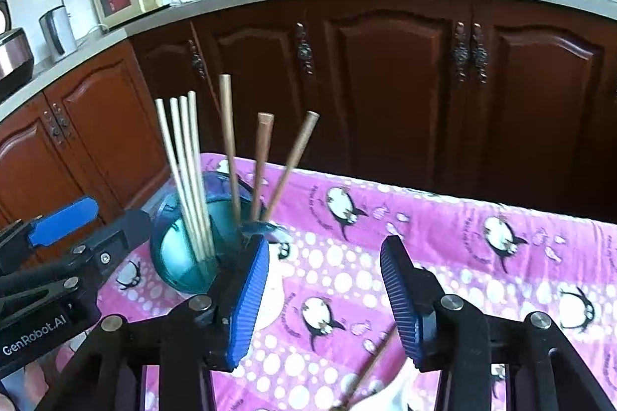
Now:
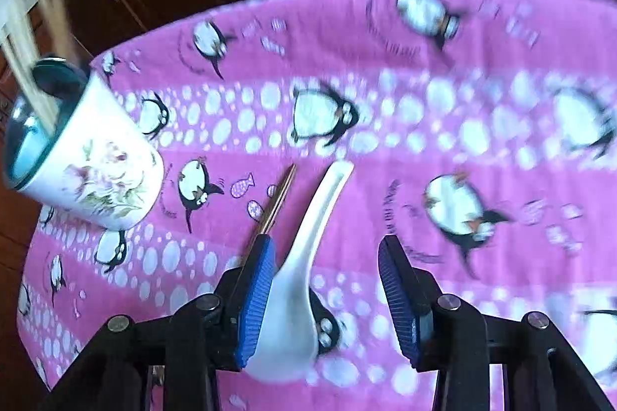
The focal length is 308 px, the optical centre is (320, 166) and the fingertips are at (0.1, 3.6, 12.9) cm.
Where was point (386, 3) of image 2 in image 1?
[478, 223]
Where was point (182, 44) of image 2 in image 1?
[314, 197]
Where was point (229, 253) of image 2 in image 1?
[346, 371]
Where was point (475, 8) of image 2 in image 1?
[531, 237]
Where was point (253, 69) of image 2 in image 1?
[375, 243]
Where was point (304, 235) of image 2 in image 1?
[406, 369]
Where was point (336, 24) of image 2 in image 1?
[443, 230]
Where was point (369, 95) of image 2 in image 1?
[452, 283]
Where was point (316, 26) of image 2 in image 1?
[429, 228]
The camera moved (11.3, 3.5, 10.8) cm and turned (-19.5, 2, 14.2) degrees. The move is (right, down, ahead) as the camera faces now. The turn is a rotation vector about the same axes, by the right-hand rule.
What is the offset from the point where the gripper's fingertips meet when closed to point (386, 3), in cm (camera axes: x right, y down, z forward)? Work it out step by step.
In image 1: (478, 223)
Lens distortion: too large to triangulate
Depth by eye: about 19.6 cm
Right of the camera: about 4.8 cm
Down from the camera: about -11.8 cm
Offset = (right, down, depth) - fingertips = (4.8, -11.8, 19.6) - (0.1, 3.6, 12.9) = (4.7, -15.4, 6.7) cm
Would the fingertips close on that exact spot? no
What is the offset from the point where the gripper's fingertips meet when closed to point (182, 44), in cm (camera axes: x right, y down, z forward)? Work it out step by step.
In image 1: (314, 197)
Lens distortion: too large to triangulate
Depth by eye: about 26.9 cm
Right of the camera: about -13.8 cm
Down from the camera: about -12.3 cm
Offset = (right, down, depth) - fingertips = (-13.8, -12.3, 26.9) - (0.1, 3.6, 12.9) = (-13.9, -15.9, 14.0) cm
Would the fingertips close on that exact spot? no
